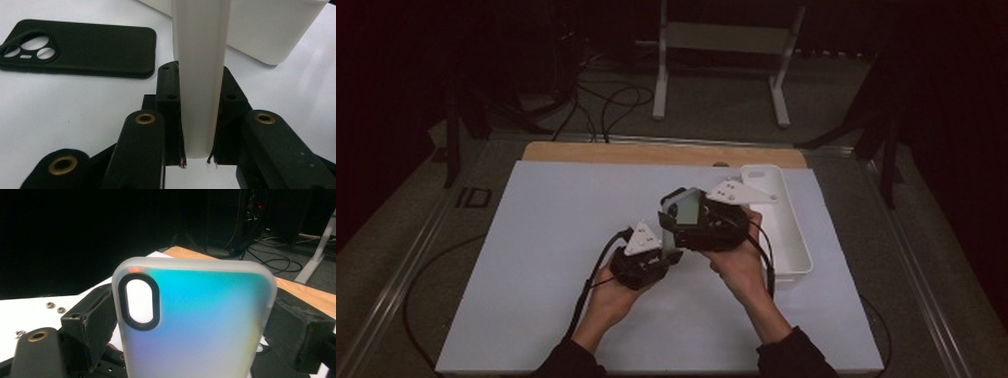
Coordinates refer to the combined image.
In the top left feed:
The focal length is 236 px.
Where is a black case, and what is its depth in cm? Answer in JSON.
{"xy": [76, 49], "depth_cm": 25.5}
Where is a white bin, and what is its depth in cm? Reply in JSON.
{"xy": [287, 14], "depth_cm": 22.5}
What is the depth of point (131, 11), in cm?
32.7
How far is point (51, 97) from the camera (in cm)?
22.4
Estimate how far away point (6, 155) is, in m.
0.18
